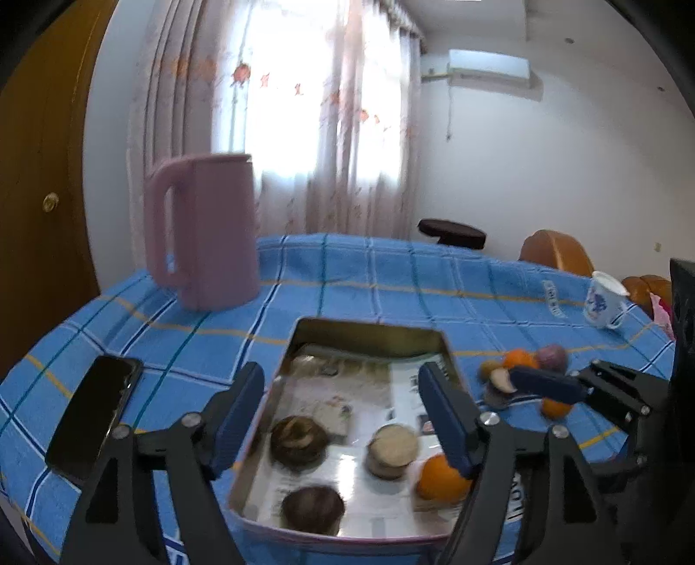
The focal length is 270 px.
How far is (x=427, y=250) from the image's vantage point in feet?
1.540

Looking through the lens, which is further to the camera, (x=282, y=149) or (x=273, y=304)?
(x=282, y=149)

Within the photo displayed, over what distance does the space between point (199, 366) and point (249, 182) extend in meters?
0.246

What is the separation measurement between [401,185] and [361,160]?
2.167 feet

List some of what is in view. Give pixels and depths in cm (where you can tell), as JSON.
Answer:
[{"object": "metal tin", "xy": [374, 337], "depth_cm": 27.0}, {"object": "white mug", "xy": [604, 300]}, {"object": "black phone", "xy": [94, 407]}, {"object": "orange", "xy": [439, 476], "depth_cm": 13.1}, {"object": "pink jug", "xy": [204, 230], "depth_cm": 30.3}]

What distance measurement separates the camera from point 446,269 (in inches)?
17.71

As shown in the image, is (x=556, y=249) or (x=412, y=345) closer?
(x=412, y=345)

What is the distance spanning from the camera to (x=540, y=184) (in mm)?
1785

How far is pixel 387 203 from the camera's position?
2.090 meters

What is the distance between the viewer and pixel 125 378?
19.4 cm

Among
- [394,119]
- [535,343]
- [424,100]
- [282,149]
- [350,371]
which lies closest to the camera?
[350,371]

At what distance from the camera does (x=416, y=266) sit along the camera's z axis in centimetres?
45.3

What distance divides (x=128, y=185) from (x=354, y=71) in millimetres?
1414

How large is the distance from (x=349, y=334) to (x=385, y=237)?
2043 millimetres

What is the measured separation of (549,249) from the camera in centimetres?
119.3

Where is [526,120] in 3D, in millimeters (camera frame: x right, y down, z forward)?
(1747, -1655, 1595)

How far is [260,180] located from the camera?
108.2 cm

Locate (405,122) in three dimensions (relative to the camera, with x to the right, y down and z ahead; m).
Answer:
(0.577, -1.522, 1.906)
